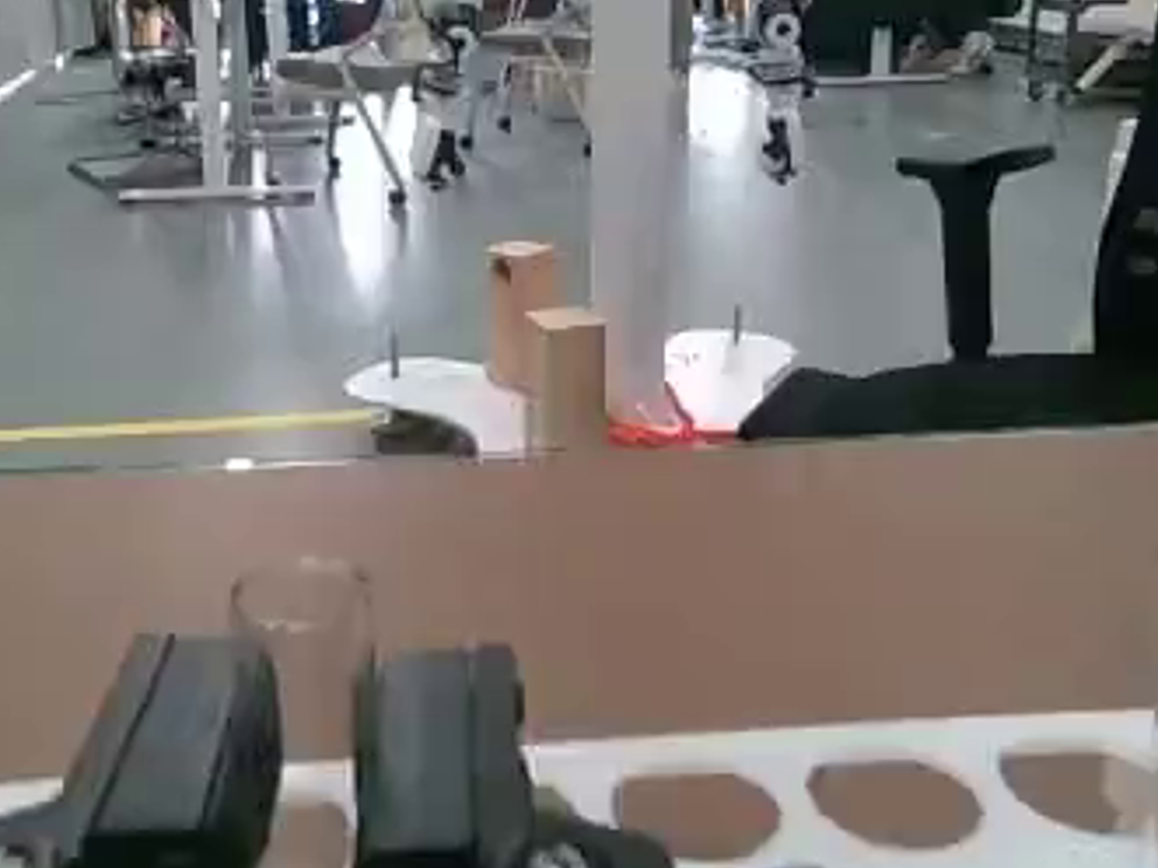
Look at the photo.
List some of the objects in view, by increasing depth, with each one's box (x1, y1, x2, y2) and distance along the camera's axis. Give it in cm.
wooden block: [528, 308, 609, 452], 192.0 cm
wooden block: [486, 242, 563, 392], 222.1 cm

